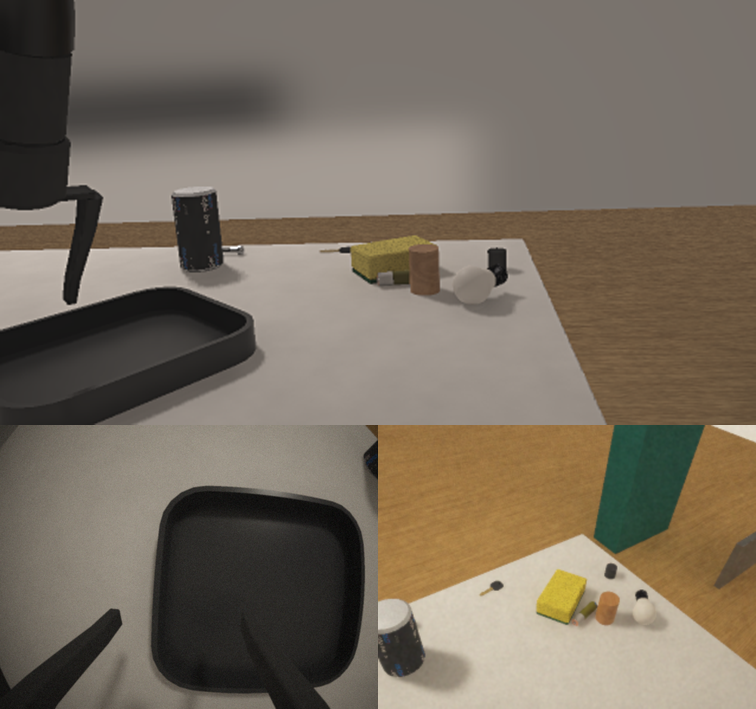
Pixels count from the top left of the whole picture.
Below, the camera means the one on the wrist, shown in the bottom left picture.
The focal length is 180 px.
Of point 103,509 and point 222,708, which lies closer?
point 222,708

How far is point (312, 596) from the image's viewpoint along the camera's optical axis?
0.594 feet

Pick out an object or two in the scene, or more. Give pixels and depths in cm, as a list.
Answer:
- tray [261,574]: 19.4 cm

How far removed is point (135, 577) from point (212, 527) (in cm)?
11.1

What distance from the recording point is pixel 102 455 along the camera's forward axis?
0.825 feet

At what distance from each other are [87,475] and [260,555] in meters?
0.30

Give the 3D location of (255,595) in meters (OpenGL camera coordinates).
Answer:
(0.074, -0.032, -0.193)

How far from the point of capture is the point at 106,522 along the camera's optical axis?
23.4 centimetres

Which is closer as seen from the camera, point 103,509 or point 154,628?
point 154,628

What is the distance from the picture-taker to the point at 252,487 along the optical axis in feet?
0.68

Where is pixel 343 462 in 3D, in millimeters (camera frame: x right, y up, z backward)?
(250, 173, -187)

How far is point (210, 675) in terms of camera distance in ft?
0.63

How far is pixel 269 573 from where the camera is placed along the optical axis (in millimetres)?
193

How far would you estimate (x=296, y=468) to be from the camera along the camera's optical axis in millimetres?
200

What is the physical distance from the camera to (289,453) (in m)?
0.20

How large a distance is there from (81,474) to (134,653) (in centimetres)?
30.1

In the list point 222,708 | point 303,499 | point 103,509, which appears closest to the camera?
point 303,499

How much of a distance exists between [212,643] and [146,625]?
3.24 inches
